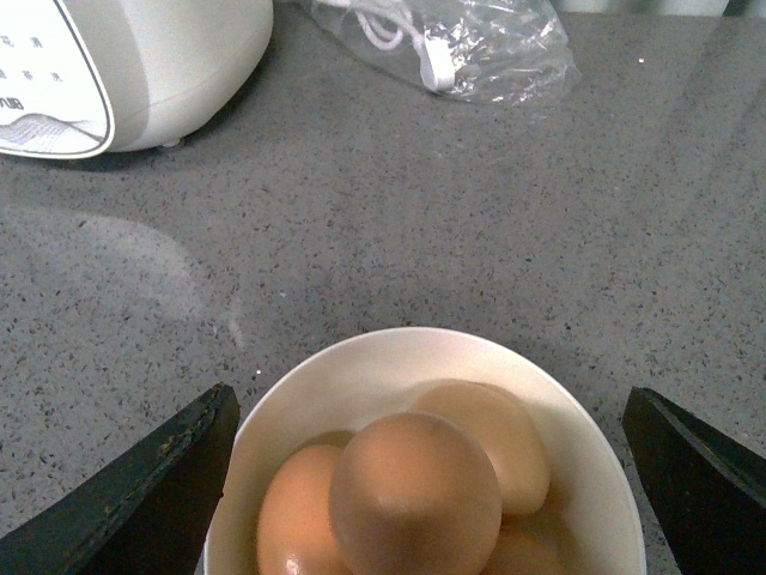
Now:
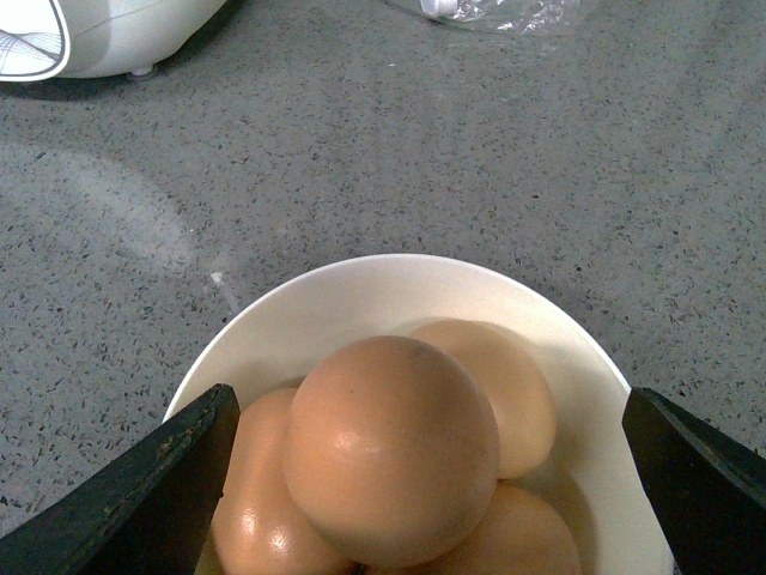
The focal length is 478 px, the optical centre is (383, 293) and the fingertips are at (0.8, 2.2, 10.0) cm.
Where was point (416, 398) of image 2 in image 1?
[434, 465]
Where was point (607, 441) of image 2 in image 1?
[593, 490]
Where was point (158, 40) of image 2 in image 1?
[187, 118]
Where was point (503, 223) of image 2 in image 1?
[500, 285]
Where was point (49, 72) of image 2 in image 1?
[93, 151]
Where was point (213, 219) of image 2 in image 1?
[240, 284]
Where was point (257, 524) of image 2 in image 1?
[299, 566]
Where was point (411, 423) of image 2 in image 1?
[433, 490]
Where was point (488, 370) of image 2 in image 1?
[490, 430]
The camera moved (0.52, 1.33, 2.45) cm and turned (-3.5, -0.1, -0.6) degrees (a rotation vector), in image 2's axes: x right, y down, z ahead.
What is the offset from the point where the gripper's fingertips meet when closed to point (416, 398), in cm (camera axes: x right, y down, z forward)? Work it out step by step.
In image 1: (434, 465)
Lens distortion: small
Corrected for the turn = (434, 465) rotated by (3.5, 0.1, 0.6) degrees = (432, 433)
Shift in y = 433 - 398 = 35 px
Pixels from centre = 433 - 293 = 140 px
Depth = (focal length · move down - pixels from centre · move ahead) / shift = (478 · 1.33 - 140 · 2.45) / 35 = (635.74 - 343) / 35 = 292.74 / 35 = 8.4 cm
Right of the camera = (x - centre x) · depth / focal length = (416 - 383) · 8.4 / 478 = 0.6 cm
Down from the camera = (y - centre y) · depth / focal length = (398 - 293) · 8.4 / 478 = 1.8 cm
Offset = (right, down, depth) - fingertips = (0.6, 1.8, 8.4) - (0.8, 2.2, 10.0) = (-0.2, -0.4, -1.6) cm
Between the fingers? maybe
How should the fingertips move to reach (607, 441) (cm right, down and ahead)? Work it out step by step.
In image 1: (593, 490)
Lens distortion: small
Corrected for the turn = (593, 490) rotated by (3.5, 0.1, 0.6) degrees = (587, 459)
Shift in x = 587 - 607 = -20 px
Pixels from centre = 587 - 383 = 204 px
Depth = (focal length · move right - pixels from centre · move ahead) / shift = (478 · 0.52 - 204 · 2.45) / (-20) = (248.56 - 499.8) / (-20) = -251.24 / (-20) = 12.6 cm
Right of the camera = (x - centre x) · depth / focal length = (607 - 383) · 12.6 / 478 = 5.9 cm
Down from the camera = (y - centre y) · depth / focal length = (441 - 293) · 12.6 / 478 = 3.9 cm
Offset = (right, down, depth) - fingertips = (5.9, 3.9, 12.6) - (0.8, 2.2, 10.0) = (5.1, 1.7, 2.6) cm
Between the fingers? no
